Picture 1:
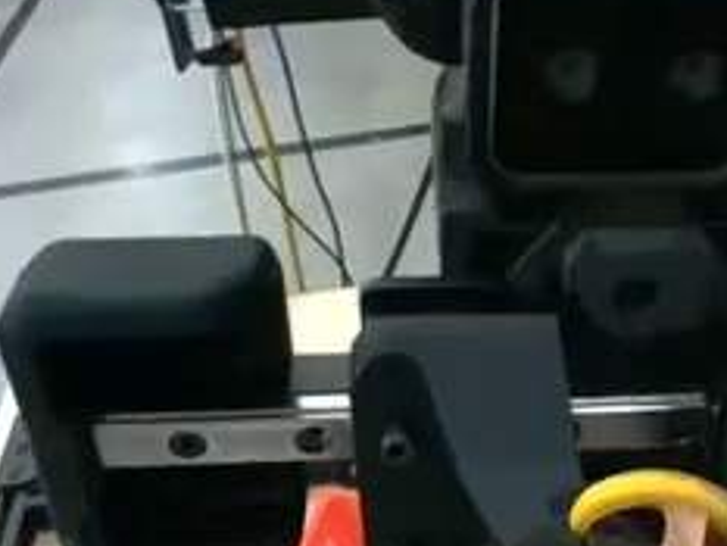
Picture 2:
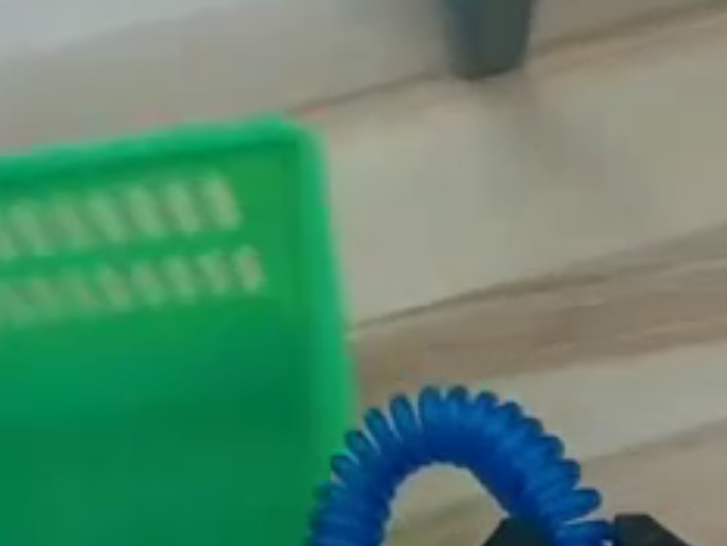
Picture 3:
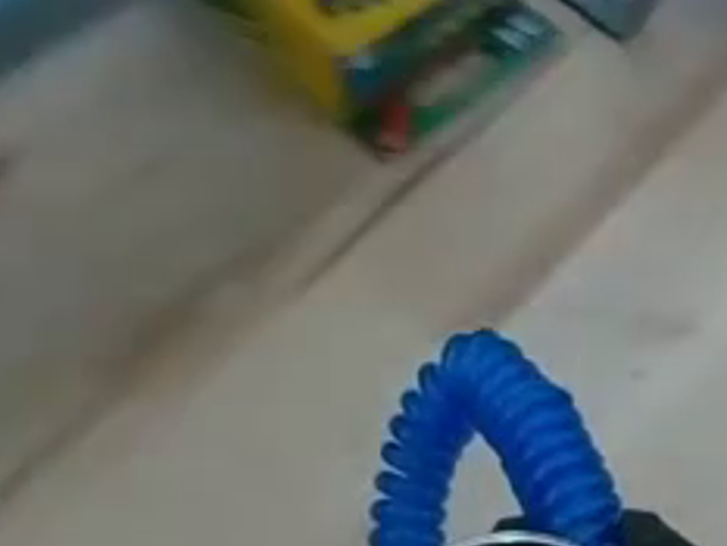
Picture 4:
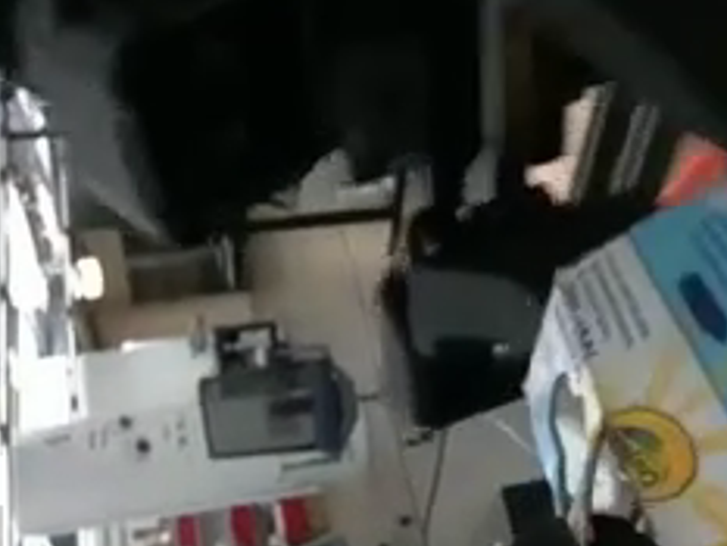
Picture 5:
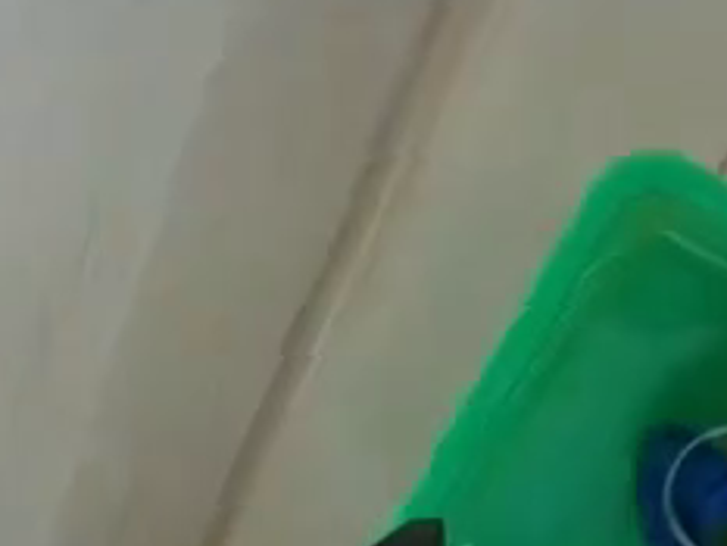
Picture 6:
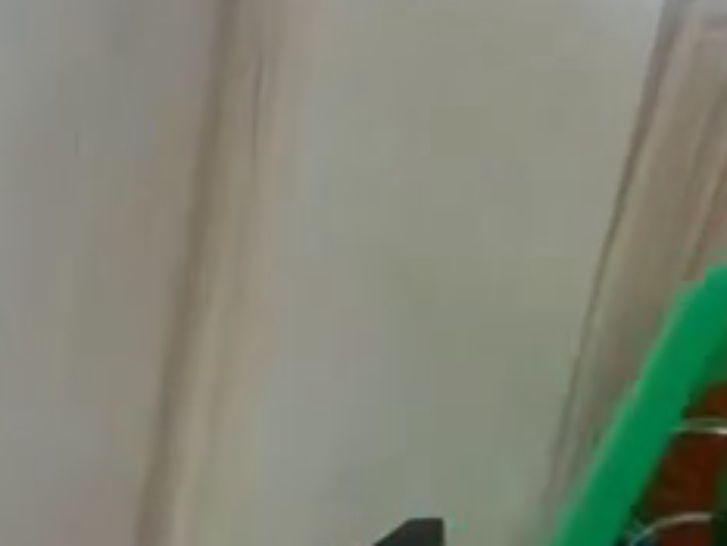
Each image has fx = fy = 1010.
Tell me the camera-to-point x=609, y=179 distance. 13.4 centimetres
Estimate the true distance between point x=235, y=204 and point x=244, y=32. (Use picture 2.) 7.4 centimetres
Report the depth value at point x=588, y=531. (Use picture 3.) 9.7 centimetres
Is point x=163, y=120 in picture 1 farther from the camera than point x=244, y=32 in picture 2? yes
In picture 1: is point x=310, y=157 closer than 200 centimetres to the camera no
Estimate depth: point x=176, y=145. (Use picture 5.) 18.9 centimetres
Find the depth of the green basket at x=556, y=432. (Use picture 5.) 17.8 centimetres
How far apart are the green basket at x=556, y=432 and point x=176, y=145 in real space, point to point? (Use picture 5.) 8.5 centimetres
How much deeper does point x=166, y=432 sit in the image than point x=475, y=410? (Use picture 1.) 2.6 centimetres
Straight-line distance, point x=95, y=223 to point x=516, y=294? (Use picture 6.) 5.7 centimetres
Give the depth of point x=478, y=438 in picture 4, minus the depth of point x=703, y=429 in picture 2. 414.5 centimetres
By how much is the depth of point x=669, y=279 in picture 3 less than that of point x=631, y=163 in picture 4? 32.3 centimetres
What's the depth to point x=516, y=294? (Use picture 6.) 13.8 centimetres
